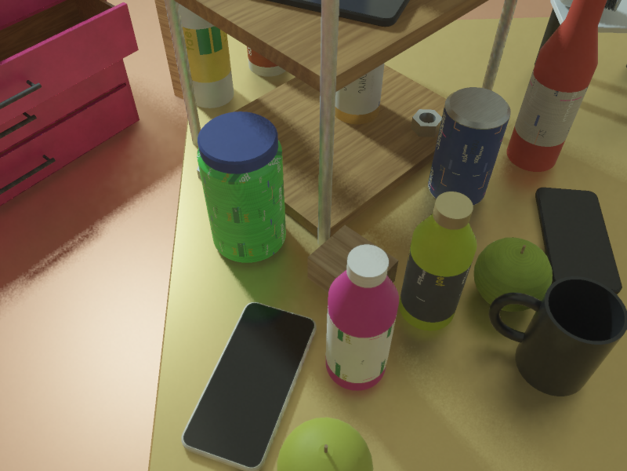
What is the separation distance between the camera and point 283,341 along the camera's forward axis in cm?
55.5

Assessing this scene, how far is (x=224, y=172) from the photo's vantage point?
1.721 feet

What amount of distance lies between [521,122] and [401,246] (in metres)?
0.21

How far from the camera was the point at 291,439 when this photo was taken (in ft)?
1.46

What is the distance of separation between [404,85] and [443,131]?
0.20m

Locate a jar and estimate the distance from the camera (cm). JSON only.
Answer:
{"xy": [243, 185], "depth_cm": 53.1}

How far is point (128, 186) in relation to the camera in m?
1.57

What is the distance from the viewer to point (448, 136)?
24.06 inches

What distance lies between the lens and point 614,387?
0.54m

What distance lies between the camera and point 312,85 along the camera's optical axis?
504mm

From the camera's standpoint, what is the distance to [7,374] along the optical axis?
3.989 ft

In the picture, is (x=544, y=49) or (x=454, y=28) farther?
(x=454, y=28)

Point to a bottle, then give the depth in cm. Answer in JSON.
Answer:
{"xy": [438, 264], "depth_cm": 49.4}

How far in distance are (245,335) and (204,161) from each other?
0.17m

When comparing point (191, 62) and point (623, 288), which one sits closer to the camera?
point (623, 288)

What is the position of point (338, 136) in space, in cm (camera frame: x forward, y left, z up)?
(73.1, -3.0, 12.2)

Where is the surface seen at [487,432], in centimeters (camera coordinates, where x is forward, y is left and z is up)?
(50.7, -14.9, -16.8)

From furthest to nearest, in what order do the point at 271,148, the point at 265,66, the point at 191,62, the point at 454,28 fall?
the point at 454,28, the point at 265,66, the point at 191,62, the point at 271,148

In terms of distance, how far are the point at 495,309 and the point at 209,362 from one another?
0.862 feet
